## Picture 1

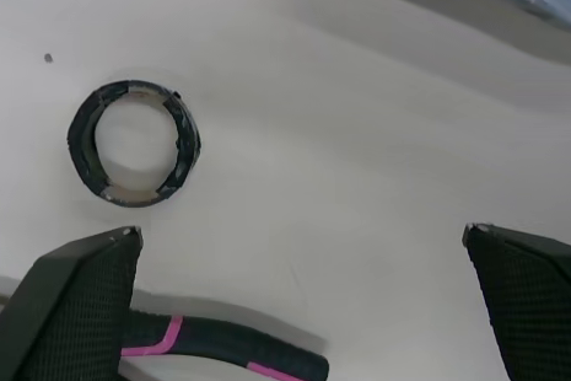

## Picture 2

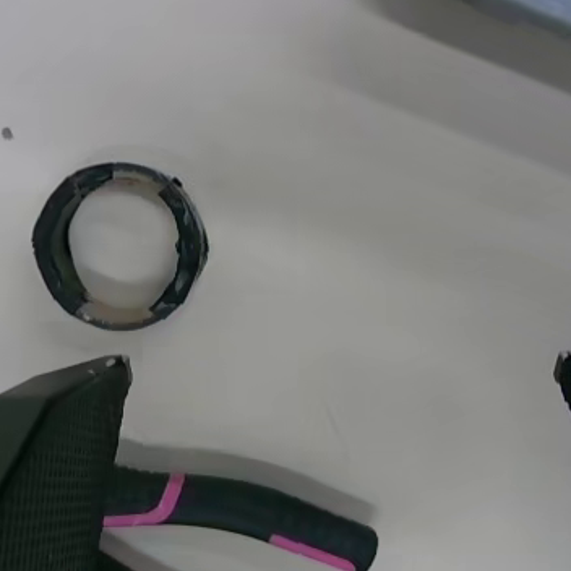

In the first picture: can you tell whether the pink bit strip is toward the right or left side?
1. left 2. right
1. left
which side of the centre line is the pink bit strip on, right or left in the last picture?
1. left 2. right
1. left
